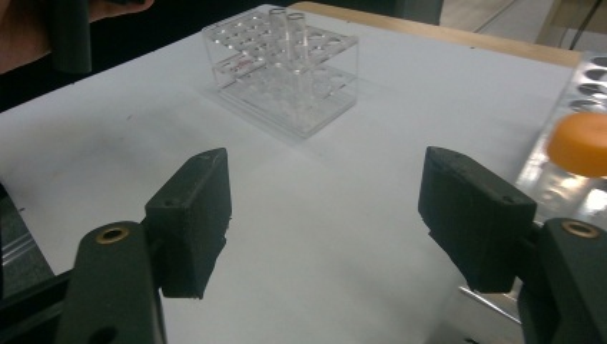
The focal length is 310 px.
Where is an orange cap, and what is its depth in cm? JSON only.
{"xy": [581, 144], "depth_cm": 9.2}
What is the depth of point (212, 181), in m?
0.085
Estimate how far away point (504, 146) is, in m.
0.274
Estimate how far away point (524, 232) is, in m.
0.072
